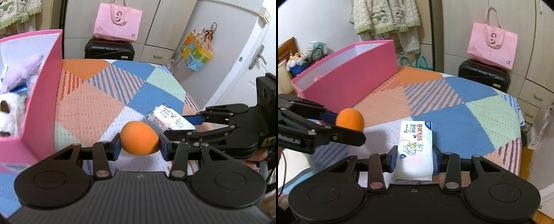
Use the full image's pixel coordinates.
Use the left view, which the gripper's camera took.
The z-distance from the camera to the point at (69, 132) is 7.3 in.
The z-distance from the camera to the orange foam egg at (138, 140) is 5.1 in.
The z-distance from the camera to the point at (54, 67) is 7.5 in.
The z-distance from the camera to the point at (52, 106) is 7.0 in.
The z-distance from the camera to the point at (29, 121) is 3.1 in.
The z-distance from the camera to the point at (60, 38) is 8.3 in.
